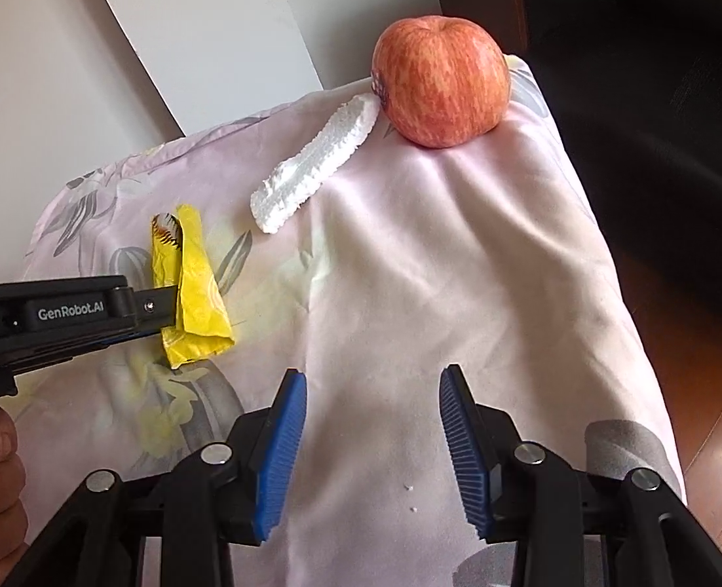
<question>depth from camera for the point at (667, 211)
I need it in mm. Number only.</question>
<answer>434</answer>
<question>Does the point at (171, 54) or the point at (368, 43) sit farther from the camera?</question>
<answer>point at (368, 43)</answer>
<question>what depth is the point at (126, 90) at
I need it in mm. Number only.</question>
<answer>598</answer>
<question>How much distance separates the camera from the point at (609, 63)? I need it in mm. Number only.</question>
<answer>486</answer>
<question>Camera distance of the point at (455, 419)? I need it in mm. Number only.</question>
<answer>102</answer>
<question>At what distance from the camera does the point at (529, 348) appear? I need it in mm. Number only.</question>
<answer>140</answer>
